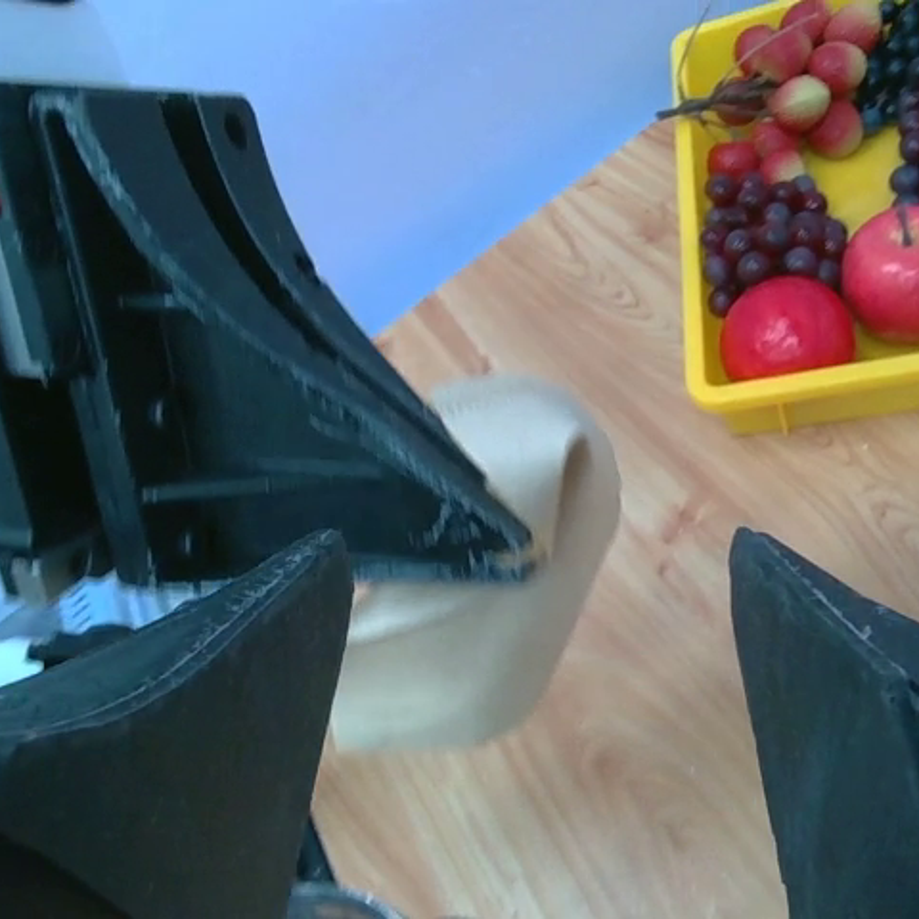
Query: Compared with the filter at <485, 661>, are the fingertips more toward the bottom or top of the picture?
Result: Top.
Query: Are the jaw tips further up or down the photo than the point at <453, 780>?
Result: Up.
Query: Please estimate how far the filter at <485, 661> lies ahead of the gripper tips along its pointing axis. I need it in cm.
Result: 0.7 centimeters.
